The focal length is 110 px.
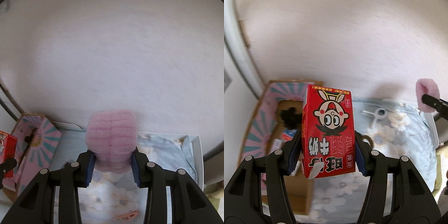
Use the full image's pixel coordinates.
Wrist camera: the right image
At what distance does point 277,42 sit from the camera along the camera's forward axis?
18.4cm

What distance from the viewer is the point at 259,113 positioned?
23.7cm

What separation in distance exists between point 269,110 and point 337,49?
0.267m

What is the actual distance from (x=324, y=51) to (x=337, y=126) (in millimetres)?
217

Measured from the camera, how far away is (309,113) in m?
0.095

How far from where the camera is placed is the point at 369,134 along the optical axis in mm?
310

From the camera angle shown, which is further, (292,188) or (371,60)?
(371,60)

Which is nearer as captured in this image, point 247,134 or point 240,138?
point 247,134

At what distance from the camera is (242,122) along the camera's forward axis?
0.799ft

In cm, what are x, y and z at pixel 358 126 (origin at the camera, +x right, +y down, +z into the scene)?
(6.9, 4.4, 32.1)

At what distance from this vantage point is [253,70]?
0.722ft

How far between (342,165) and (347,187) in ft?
0.638

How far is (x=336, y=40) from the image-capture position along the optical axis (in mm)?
216

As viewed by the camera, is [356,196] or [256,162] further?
[356,196]

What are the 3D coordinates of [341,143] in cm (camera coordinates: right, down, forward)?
(0.5, 3.0, 9.8)

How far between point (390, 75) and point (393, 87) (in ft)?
0.223

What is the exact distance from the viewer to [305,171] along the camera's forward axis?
8.0cm
